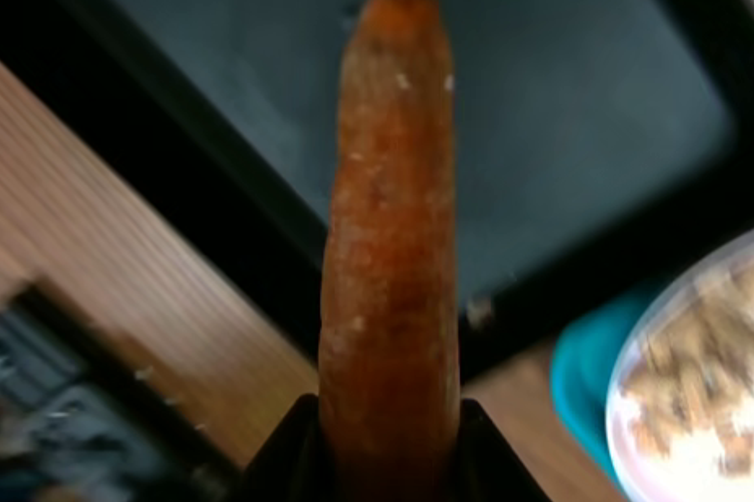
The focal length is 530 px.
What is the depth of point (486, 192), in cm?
21.0
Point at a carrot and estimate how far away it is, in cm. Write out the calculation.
Position in the image: (389, 348)
Edge pixels: (329, 236), (454, 233)
Span in the image = √((454 − 329)² + (236 − 233)²) = 125 px
True span ≈ 1.9 cm
Distance = focal length × true span / span in the image = 530 × 1.9 / 125 = 8.1 cm
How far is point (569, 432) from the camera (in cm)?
25.9
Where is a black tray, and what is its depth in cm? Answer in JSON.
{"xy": [634, 121], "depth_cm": 18.9}
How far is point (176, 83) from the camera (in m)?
0.212
